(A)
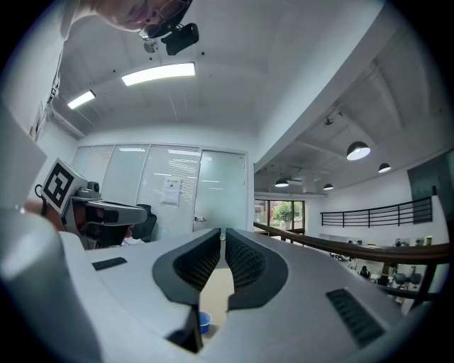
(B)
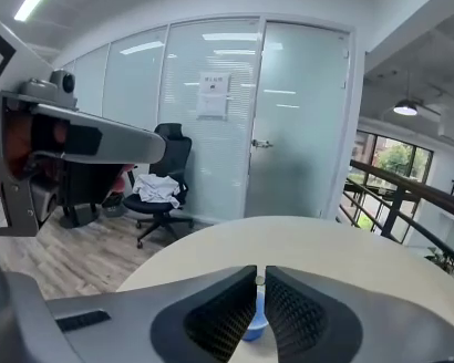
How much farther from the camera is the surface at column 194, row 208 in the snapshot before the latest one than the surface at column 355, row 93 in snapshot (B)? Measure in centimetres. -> 58 cm
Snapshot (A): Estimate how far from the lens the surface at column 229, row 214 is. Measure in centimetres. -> approximately 185 cm
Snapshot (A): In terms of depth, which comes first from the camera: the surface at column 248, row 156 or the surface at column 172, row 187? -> the surface at column 172, row 187
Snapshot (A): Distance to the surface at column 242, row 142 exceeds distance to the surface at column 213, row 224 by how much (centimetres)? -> approximately 40 cm
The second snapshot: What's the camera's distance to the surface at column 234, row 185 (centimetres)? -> approximately 189 cm
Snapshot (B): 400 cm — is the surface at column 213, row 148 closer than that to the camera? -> yes
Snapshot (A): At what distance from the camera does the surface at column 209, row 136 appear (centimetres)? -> approximately 216 cm
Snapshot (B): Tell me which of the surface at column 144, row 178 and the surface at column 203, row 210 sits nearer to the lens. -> the surface at column 144, row 178
